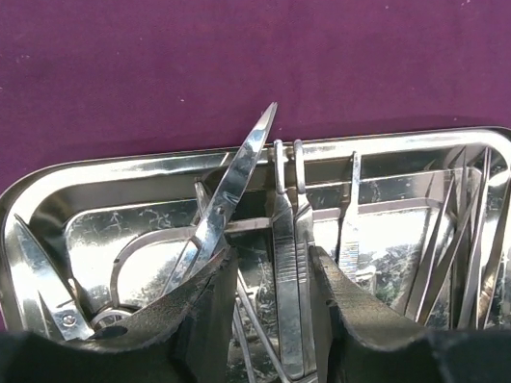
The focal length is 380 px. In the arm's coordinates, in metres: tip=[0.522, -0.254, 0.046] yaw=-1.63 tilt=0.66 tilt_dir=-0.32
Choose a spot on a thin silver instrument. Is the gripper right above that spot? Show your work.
Thin silver instrument: at (282, 226)
Where the gripper would land: (265, 232)
Offset right in the image ≈ 0.008 m
Offset up in the image ≈ 0.002 m
Image right, in the arm's axes = (cos(yaw), sin(yaw)) = (cos(-1.63), sin(-1.63)) = (-0.059, -0.998)
Image up, in the arm's axes = (-sin(yaw), cos(yaw)) = (0.998, -0.059)
Move = offset right · image right + offset up · image up = 0.008 · (-0.059, -0.998) + 0.002 · (0.998, -0.059) = (0.002, -0.008) m
New position = tip + move = (0.522, -0.254) + (0.002, -0.008) = (0.524, -0.262) m
Distance to move = √(0.002² + (-0.008)²) = 0.008 m
Lined up (within 0.02 m)? 0.008 < 0.02, so yes
